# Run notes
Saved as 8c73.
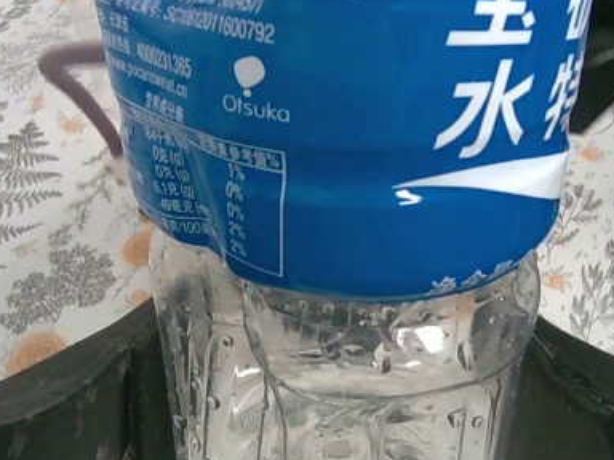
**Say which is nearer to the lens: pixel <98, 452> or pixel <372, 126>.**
Pixel <372, 126> is closest.

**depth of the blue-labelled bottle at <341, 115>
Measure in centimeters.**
6.0 centimetres.

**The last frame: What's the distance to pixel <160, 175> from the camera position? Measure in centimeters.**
The depth is 7.9 centimetres.

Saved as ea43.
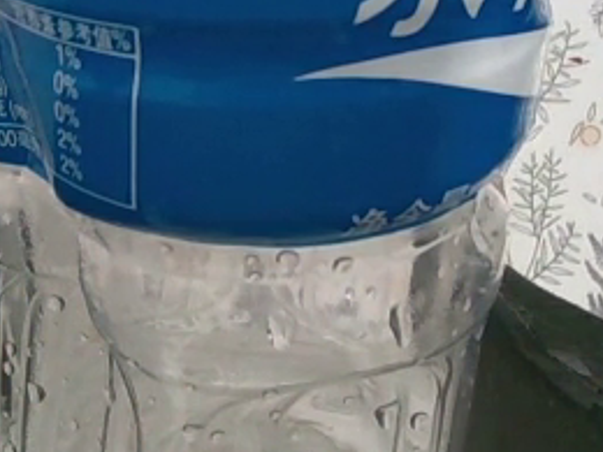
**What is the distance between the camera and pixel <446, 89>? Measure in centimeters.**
Looks like 6.8 centimetres.

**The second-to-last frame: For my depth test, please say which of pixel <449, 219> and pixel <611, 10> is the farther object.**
That would be pixel <611, 10>.

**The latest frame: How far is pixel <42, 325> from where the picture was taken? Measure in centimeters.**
8.9 centimetres.

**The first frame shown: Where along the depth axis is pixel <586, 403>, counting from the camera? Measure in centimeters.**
It's roughly 7.6 centimetres from the lens.

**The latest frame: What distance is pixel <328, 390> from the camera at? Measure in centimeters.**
About 9.0 centimetres.

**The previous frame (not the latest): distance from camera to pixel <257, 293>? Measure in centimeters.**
I'd estimate 8.0 centimetres.

